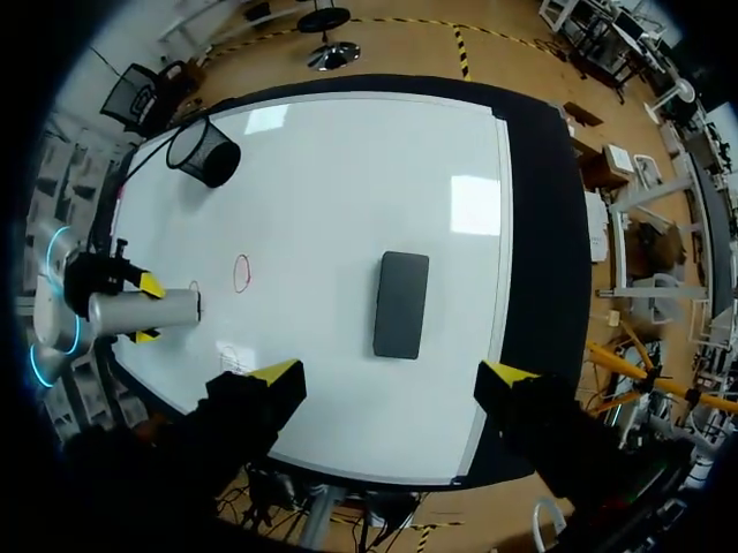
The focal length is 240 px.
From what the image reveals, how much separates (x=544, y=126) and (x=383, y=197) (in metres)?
0.312

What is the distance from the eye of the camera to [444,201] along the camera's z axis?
281 mm

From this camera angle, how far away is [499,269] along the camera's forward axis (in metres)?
0.275

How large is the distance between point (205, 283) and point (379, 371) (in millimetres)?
285

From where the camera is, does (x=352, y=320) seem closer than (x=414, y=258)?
No

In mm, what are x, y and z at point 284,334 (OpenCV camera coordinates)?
(-130, 74, 286)

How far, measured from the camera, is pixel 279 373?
0.268ft

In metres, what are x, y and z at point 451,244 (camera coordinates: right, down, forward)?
(0.078, -0.038, 0.279)

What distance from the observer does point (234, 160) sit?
288 mm

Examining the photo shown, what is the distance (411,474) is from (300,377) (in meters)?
0.314

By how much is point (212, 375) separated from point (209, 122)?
371mm

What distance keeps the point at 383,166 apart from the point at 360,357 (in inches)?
9.43

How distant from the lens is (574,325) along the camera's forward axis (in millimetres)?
272

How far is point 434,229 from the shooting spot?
0.921ft

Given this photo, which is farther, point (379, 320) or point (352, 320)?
point (352, 320)

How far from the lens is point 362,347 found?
281 millimetres

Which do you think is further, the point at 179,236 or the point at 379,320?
the point at 179,236

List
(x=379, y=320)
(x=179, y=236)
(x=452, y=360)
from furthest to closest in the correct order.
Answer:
(x=179, y=236)
(x=452, y=360)
(x=379, y=320)

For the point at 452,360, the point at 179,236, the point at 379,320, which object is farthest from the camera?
the point at 179,236

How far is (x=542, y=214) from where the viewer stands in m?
0.278

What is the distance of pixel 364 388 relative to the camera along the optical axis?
0.279m

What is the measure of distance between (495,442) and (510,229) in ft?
0.997

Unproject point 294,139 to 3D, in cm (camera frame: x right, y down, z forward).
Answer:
(-13.2, -19.8, 29.4)
